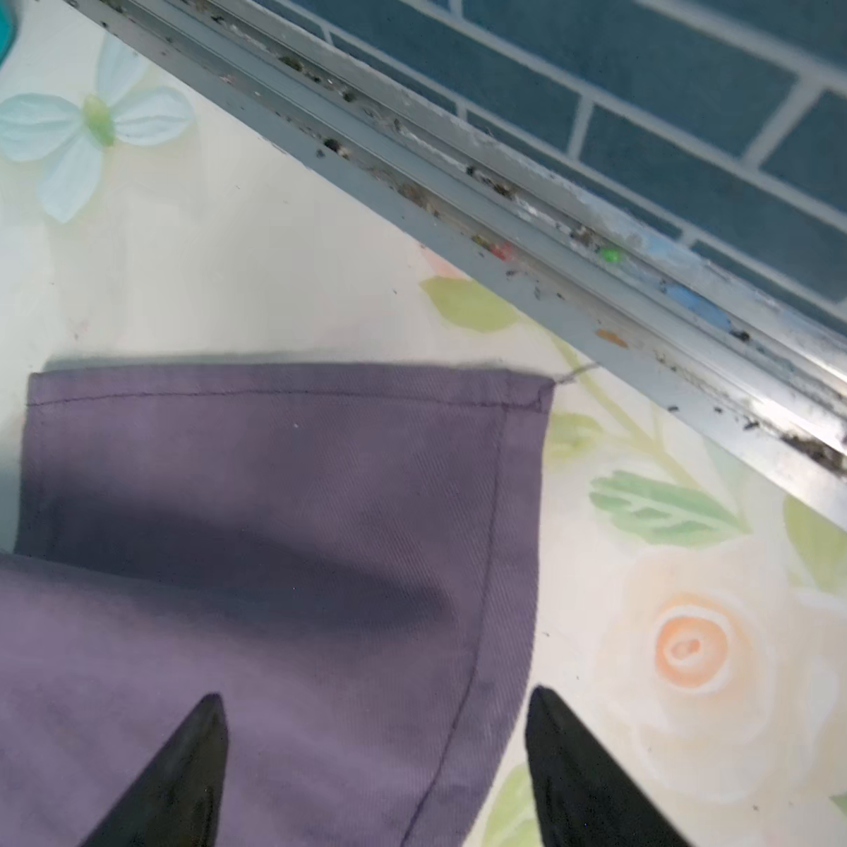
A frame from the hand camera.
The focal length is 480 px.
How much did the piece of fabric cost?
The photo can't tell us.
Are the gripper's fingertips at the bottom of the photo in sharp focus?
No, they look dark and blurry.
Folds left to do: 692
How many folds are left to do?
There are 692 folds left to do.
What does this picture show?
A purple cloth with stitched edges lies on a pale floral-patterned surface beside a dirty metal track, with a dark blue-grey brick-patterned area beyond it and two dark gripper fingertips at the bottom.
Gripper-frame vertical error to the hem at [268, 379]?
1.8 cm up.
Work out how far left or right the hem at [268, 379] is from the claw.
3.9 cm left.
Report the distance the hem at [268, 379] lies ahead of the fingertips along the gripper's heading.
12.8 cm.
